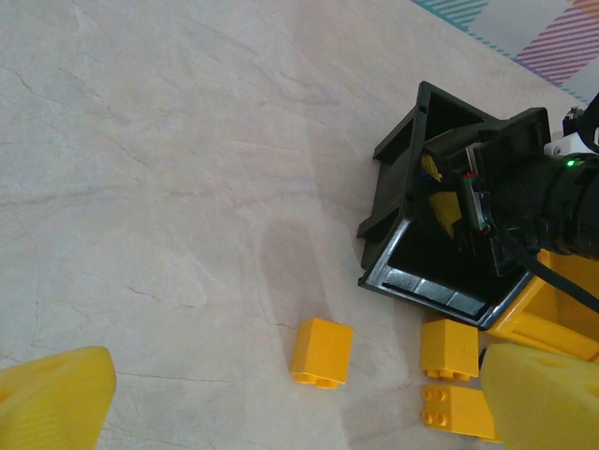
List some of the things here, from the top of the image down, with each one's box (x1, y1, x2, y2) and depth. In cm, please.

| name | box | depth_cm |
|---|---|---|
| colorful striped cloth | [413, 0, 599, 103] | 51.2 |
| black plastic bin | [358, 82, 532, 330] | 28.8 |
| yellow plastic bin | [489, 251, 599, 364] | 36.1 |
| yellow toy block | [290, 318, 353, 389] | 25.0 |
| yellow toy block | [420, 320, 479, 382] | 28.3 |
| yellow toy block | [422, 385, 499, 442] | 26.6 |

